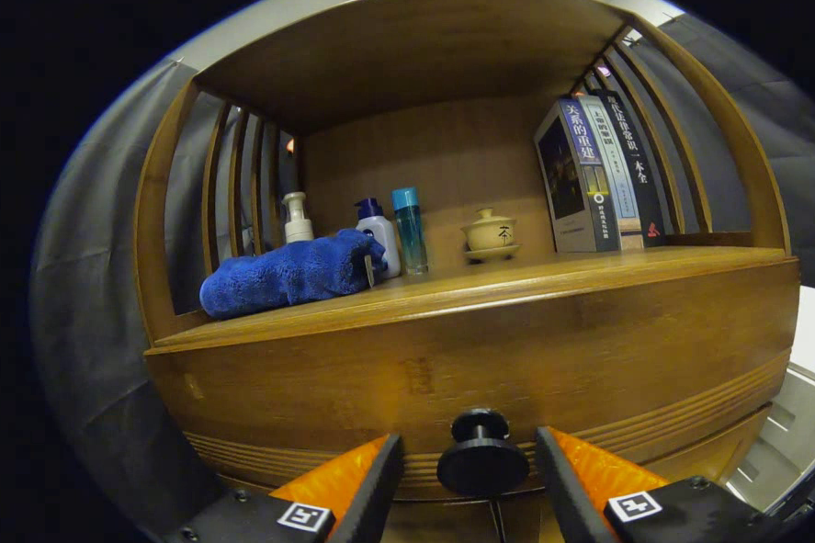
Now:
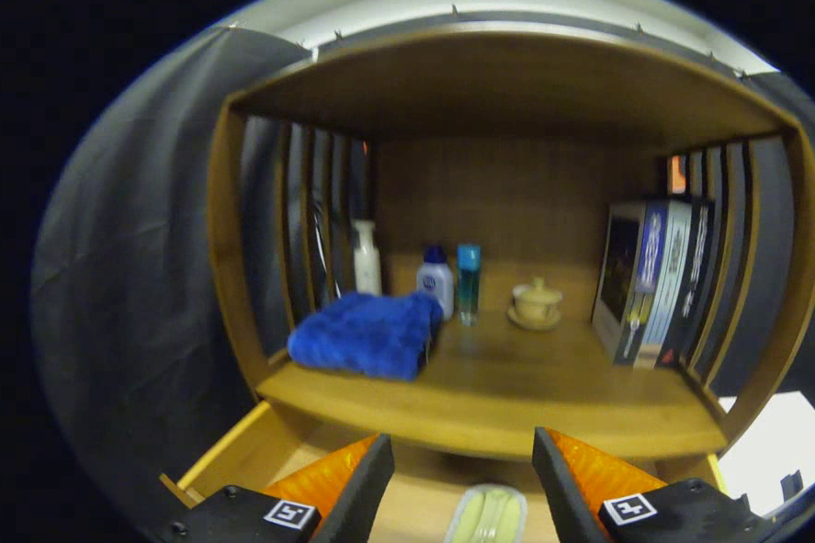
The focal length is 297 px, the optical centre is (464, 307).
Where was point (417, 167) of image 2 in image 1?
[342, 147]
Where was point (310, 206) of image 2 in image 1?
[242, 171]
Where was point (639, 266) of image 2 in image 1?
[575, 147]
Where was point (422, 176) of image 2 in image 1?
[347, 153]
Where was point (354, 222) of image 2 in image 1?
[283, 197]
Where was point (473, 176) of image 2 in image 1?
[396, 142]
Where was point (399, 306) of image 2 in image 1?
[328, 237]
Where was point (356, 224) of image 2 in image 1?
[285, 197]
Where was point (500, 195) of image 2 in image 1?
[424, 152]
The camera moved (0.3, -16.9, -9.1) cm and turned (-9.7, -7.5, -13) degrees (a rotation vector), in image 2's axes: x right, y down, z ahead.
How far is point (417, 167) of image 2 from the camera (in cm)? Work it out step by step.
In image 1: (342, 147)
Lens distortion: too large to triangulate
Estimated depth ≈ 50.9 cm
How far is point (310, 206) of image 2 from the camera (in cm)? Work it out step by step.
In image 1: (242, 171)
Lens distortion: too large to triangulate
Estimated depth ≈ 36.7 cm
